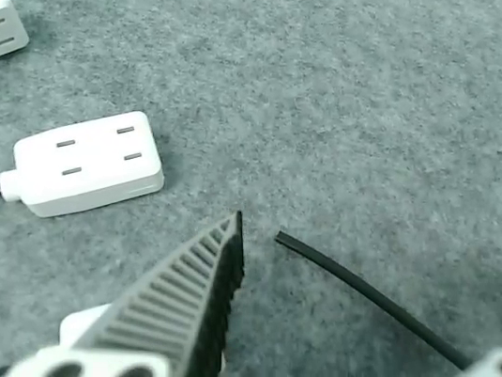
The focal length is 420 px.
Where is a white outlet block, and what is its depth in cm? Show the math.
Location: (86, 164)
Edge pixels: (67, 125), (88, 209)
Span in pixels = √((88 - 67)² + (209 - 125)²) = 87 px
Physical span ≈ 3.4 cm
Distance = focal length × physical span / span in pixels = 420 × 3.4 / 87 = 16.4 cm
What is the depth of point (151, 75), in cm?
20.8
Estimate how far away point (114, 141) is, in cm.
16.5
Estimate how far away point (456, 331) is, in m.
0.189
